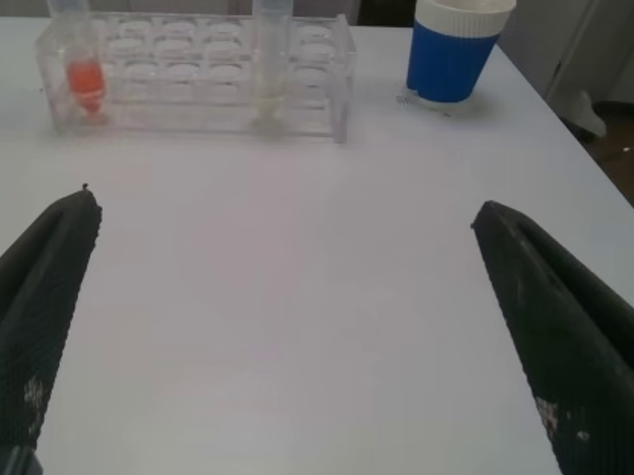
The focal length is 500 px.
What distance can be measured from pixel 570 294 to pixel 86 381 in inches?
8.84

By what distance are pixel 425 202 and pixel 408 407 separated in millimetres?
160

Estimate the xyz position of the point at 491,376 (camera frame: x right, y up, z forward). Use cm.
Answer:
(8.9, -7.2, 27.3)

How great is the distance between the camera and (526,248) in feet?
0.350

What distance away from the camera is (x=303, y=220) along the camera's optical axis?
34.0 centimetres

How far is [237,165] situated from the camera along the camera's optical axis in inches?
14.70

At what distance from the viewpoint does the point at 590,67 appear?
167.9 centimetres

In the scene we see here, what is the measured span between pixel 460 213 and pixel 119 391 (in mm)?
252

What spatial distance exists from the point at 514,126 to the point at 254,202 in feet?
0.810

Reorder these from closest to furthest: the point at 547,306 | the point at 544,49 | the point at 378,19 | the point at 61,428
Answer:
the point at 547,306 < the point at 61,428 < the point at 544,49 < the point at 378,19

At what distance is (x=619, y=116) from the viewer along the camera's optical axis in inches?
75.98

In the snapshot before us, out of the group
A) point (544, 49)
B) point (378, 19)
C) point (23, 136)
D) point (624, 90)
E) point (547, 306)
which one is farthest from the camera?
point (378, 19)

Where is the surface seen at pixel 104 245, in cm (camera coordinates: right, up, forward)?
(-13.7, -0.5, 30.3)

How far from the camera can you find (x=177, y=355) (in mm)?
256

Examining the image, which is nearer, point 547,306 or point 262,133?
point 547,306

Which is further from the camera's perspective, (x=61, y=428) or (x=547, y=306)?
(x=61, y=428)

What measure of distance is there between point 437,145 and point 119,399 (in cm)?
31.0

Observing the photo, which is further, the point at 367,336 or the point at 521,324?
the point at 367,336

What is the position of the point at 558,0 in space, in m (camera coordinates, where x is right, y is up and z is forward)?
(0.663, 0.659, 1.474)

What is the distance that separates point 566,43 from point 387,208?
1450mm

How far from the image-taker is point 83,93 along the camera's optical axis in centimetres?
37.0

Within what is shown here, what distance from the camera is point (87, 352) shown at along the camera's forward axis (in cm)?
24.9

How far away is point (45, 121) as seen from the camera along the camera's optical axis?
0.394 meters
